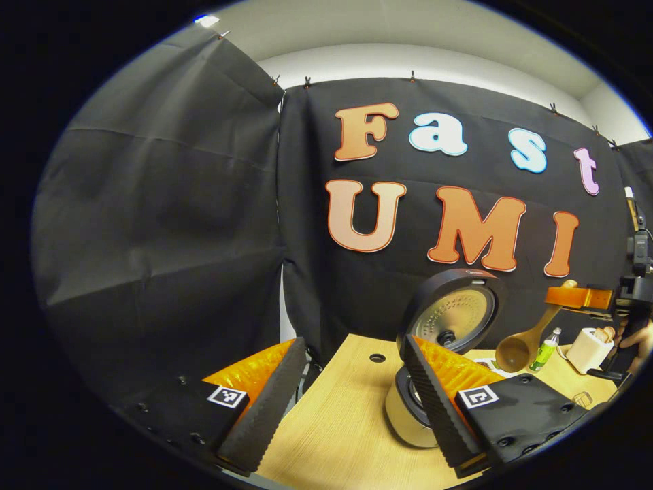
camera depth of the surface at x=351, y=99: 80.2 cm
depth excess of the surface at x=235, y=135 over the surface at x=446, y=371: 59.8 cm
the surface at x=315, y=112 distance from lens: 87.5 cm
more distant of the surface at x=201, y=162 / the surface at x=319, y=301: the surface at x=319, y=301
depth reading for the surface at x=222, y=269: 68.4 cm
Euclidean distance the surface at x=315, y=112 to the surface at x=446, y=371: 113.7 cm
